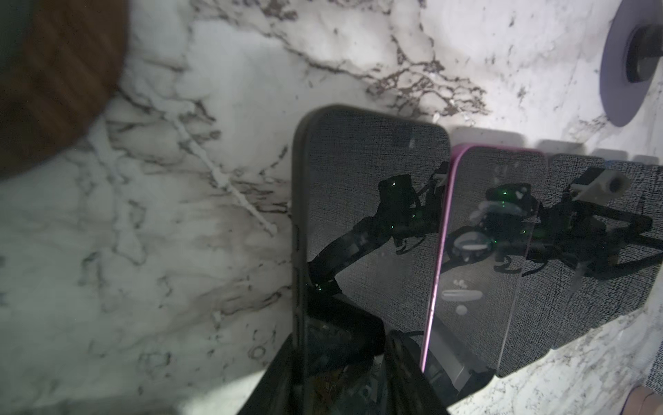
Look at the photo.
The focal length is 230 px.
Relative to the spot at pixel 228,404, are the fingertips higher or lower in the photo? Higher.
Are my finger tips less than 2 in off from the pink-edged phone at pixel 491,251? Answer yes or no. No.
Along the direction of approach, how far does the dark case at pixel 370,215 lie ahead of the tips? Roughly 1.1 cm.
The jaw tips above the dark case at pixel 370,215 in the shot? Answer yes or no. No.
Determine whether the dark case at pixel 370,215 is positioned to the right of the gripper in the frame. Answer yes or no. Yes.
